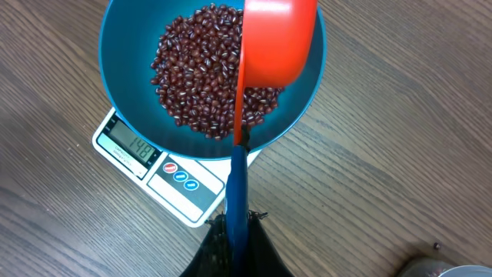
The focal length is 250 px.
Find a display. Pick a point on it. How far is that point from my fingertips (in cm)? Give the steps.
Where the fingertips would meet: pixel (243, 229), depth ≈ 9.5 cm
Display: pixel (121, 134), depth ≈ 26.4 cm
Ahead = object depth - fingertip depth = 26.4 - 9.5 = 16.9 cm
Right of the fingertips ≈ -13.0 cm
Down from the fingertips ≈ -3.8 cm
Distance = sqrt(ahead^2 + right^2 + down^2) = sqrt(16.9^2 + (-13.0)^2 + (-3.8)^2) = 21.7 cm
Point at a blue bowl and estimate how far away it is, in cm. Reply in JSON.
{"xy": [135, 19], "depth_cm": 20.7}
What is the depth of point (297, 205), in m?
0.272
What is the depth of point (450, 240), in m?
0.264
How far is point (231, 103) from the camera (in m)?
0.223
